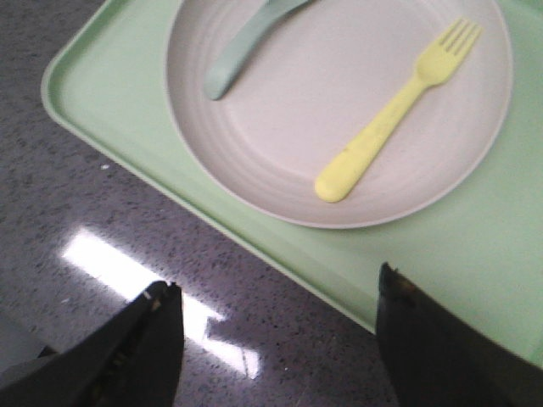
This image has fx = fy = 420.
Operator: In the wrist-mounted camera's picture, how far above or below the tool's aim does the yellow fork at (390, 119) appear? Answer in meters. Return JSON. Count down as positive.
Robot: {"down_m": -0.018}
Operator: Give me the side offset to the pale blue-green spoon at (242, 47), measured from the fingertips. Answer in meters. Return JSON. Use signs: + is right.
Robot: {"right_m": -0.023}
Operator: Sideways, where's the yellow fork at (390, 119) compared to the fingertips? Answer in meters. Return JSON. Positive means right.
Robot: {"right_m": 0.079}
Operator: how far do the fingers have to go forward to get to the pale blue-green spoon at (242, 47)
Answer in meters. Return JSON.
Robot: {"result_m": 0.209}
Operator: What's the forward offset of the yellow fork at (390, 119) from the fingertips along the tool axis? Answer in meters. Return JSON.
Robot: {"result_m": 0.188}
